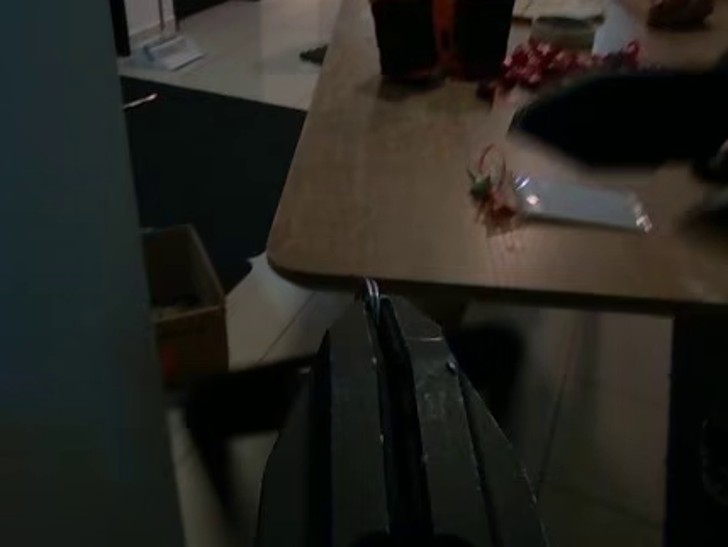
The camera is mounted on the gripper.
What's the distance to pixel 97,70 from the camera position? Pixel 97,70 sits about 334 mm away.
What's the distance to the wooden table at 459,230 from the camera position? The wooden table at 459,230 sits about 477 mm away.
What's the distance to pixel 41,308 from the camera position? Pixel 41,308 sits about 342 mm away.
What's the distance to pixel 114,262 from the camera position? Pixel 114,262 sits about 391 mm away.
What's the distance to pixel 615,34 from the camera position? Pixel 615,34 sits about 845 mm away.
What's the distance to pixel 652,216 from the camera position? Pixel 652,216 sits about 512 mm away.
